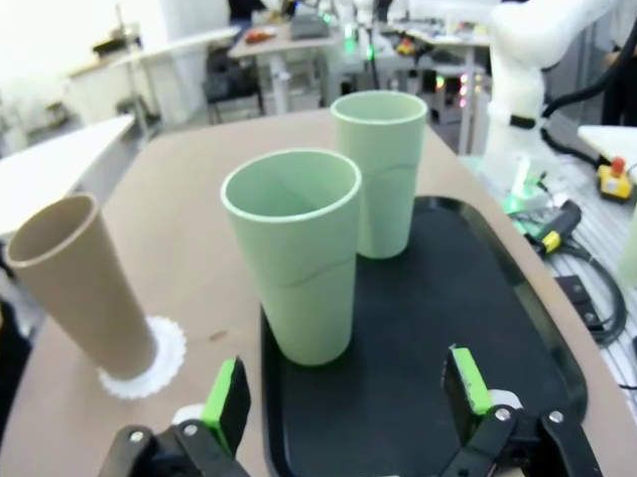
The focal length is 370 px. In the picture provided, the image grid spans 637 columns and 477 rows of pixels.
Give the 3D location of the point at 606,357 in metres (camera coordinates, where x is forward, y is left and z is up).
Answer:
(0.397, -0.419, -0.172)

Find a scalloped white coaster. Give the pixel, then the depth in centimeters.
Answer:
(169, 355), 31.7 centimeters

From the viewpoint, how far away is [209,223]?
0.48 meters

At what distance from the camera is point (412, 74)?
2211mm

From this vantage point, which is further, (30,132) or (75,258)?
(30,132)

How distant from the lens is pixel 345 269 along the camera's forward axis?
235 mm

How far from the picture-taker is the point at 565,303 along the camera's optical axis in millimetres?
315

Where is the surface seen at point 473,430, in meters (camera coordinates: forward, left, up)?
(0.094, -0.047, -0.058)

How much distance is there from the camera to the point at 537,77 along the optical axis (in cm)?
57.2

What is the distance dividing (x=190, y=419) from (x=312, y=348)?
7.68 inches

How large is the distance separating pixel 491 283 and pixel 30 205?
85.0 centimetres

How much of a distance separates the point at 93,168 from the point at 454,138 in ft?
8.32

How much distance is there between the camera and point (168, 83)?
3.06 meters

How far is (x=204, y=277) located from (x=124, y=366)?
14.3 cm

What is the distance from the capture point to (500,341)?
0.30m

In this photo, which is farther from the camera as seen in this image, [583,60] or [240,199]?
[583,60]

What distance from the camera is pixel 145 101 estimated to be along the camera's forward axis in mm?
3229

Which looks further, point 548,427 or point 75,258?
point 75,258
